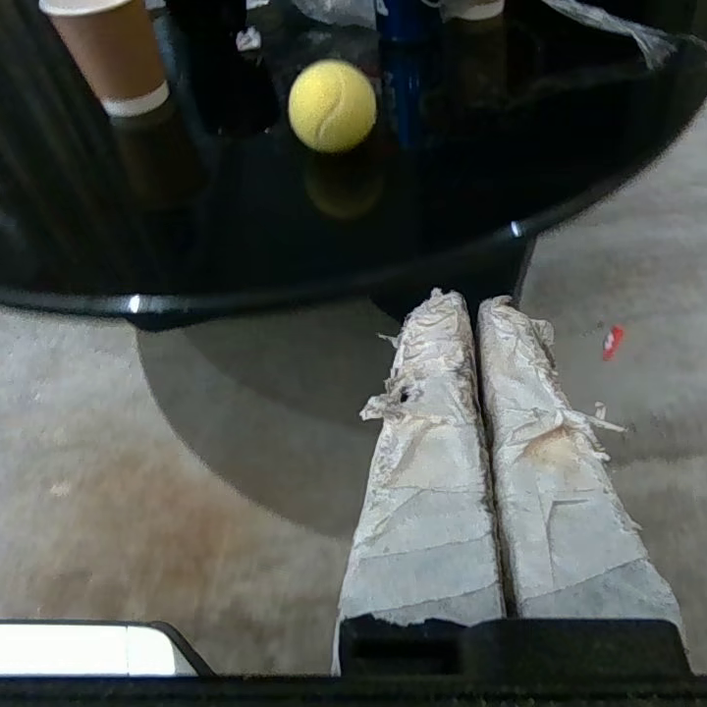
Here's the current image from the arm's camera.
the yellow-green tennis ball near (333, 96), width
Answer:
6.4 centimeters
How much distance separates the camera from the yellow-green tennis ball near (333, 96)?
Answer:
45.6 centimeters
